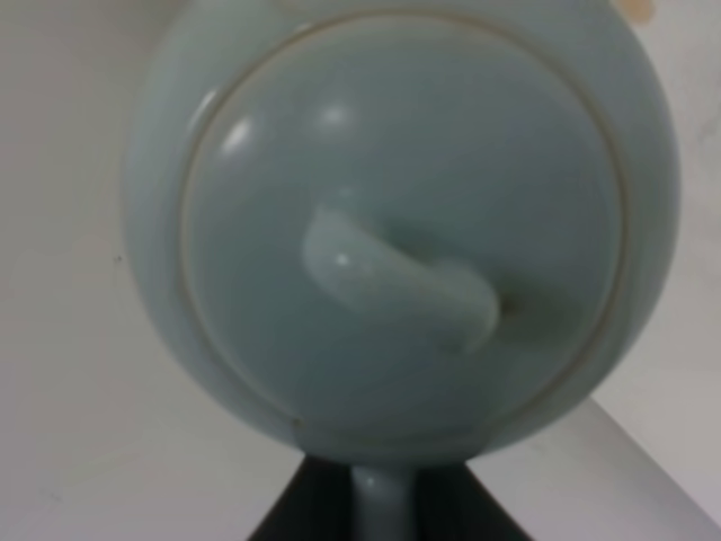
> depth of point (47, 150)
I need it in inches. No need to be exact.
12 inches.
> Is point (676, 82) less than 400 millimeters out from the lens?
Yes.
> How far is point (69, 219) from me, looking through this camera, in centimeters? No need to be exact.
32 centimeters.
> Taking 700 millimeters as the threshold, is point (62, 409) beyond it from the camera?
No.
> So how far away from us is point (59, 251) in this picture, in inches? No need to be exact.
13 inches.
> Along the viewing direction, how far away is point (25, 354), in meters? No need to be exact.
0.32 meters.
